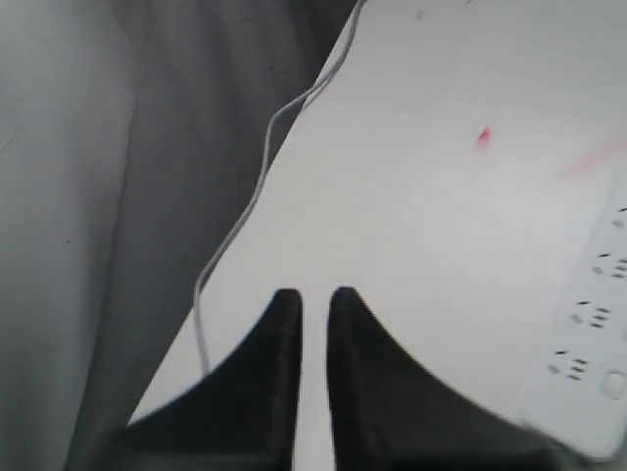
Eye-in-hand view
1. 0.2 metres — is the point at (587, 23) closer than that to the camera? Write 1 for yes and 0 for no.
0
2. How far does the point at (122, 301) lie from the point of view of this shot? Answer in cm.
It's roughly 81 centimetres from the lens.
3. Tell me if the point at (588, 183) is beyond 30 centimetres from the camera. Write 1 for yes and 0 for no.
1
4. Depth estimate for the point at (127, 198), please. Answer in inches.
Somewhere near 31 inches.
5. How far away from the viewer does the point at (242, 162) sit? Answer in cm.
Roughly 98 centimetres.
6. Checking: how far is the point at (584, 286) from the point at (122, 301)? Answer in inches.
About 27 inches apart.
